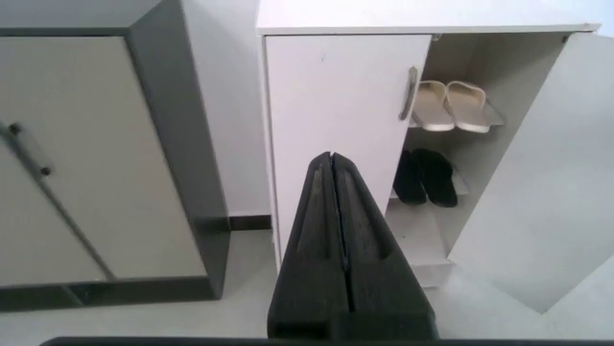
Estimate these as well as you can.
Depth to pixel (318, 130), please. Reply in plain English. Pixel (318, 130) sits about 489 mm away.
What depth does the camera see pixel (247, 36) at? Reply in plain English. Roughly 626 mm.
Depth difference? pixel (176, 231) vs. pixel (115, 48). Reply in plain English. Depth difference is 222 mm.
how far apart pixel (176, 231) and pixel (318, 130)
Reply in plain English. Somewhere around 354 mm.
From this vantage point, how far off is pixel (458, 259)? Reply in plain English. Around 727 mm.
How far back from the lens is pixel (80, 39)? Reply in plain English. Somewhere near 387 mm.
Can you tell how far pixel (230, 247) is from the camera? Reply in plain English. I'd say 903 mm.
